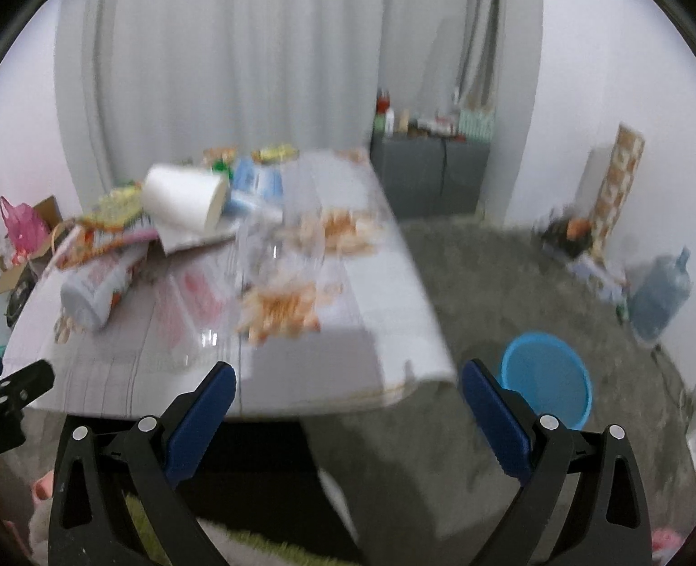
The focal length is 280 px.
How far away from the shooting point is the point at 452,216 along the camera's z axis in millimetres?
1298

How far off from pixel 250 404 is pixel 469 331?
30.42 inches

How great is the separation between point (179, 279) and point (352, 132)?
1061 mm

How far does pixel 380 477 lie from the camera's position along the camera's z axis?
50.2 centimetres

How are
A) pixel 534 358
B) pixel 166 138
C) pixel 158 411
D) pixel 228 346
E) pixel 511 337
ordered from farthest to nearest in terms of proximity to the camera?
pixel 166 138
pixel 511 337
pixel 534 358
pixel 228 346
pixel 158 411

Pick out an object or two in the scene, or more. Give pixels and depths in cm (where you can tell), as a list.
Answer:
- water jug [660, 298]
- paper cup [185, 201]: 22.7 cm
- blue mesh basket [547, 380]
- grey cabinet [434, 176]: 112.4 cm

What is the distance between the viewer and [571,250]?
947 millimetres

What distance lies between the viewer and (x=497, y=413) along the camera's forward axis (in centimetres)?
7.2

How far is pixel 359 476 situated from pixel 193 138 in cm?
132.8

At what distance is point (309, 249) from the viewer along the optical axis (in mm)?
304

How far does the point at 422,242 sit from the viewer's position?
1.139 metres

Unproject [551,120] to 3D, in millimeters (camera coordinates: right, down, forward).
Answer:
(953, -773, 881)

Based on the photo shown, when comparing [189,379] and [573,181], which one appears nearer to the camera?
[189,379]

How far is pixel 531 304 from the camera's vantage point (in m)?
0.882

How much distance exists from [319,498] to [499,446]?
221mm

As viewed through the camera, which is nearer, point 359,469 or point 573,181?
point 359,469

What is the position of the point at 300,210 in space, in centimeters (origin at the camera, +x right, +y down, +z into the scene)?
(-6.6, -10.1, 37.5)

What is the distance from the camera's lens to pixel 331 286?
0.855ft
